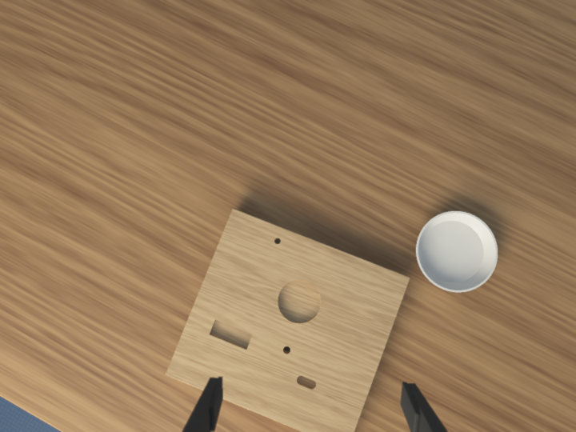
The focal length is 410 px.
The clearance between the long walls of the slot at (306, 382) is 0.7cm.
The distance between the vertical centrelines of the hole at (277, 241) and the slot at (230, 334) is 8.4cm.
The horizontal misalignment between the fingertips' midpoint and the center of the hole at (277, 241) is 6.9cm.
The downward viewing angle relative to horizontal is 85 deg.
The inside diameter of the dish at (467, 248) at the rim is 6.4cm.
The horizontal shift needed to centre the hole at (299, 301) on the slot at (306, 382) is 6.4cm.
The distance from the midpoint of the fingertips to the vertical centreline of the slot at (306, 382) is 4.8cm.
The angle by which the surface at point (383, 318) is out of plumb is 90 deg.
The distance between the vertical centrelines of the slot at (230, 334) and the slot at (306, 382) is 7.1cm.
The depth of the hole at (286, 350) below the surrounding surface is 1.0cm.
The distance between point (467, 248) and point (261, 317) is 18.2cm.
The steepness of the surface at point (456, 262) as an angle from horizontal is 0 deg.
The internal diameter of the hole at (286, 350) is 0.6cm.
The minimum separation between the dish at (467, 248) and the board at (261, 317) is 1.1cm.
